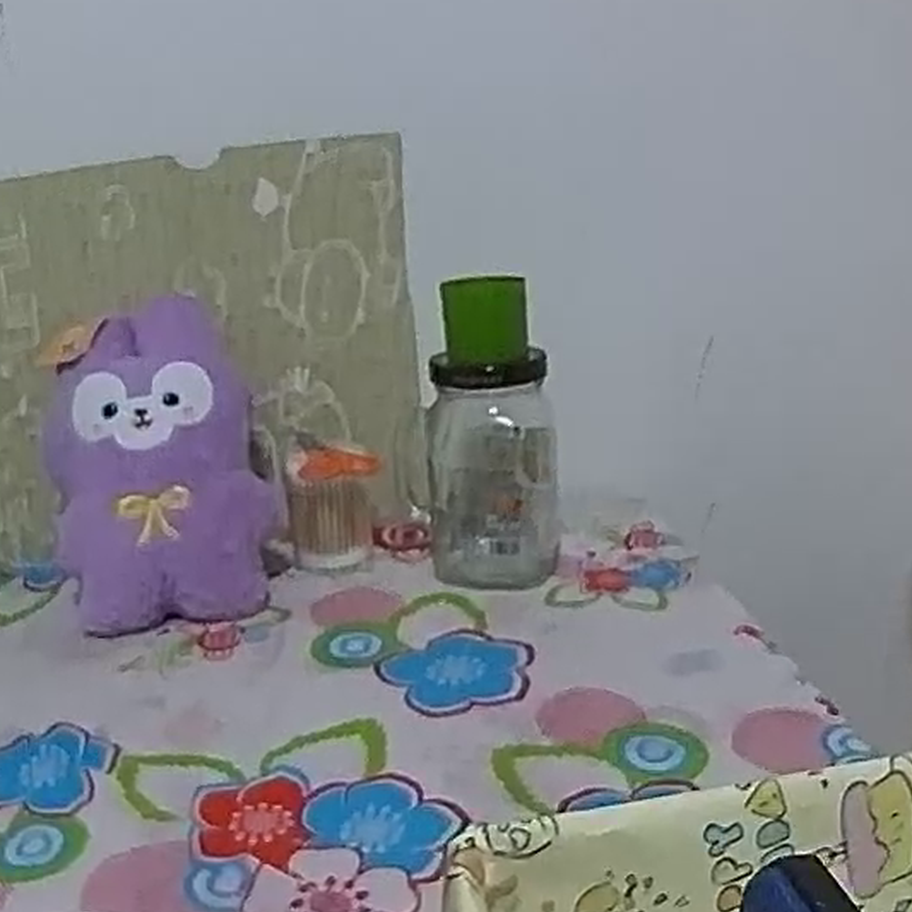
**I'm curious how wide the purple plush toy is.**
~124 millimetres

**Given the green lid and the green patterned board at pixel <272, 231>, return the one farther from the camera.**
the green patterned board

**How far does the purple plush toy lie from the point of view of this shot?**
~627 millimetres

